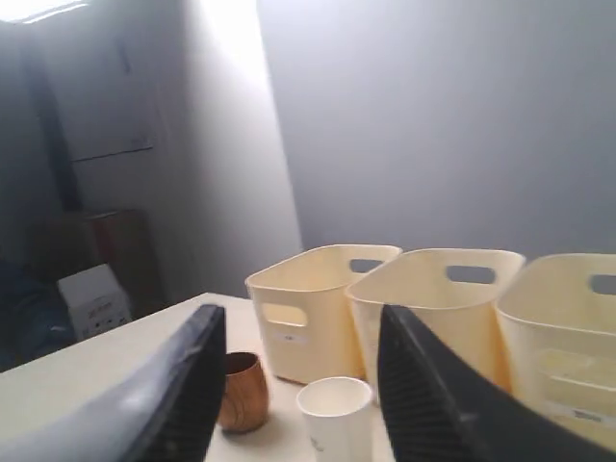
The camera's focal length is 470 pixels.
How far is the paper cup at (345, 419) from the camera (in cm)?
44.2
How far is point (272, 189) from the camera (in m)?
1.494
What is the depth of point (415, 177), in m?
1.085
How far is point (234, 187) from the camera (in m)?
1.630
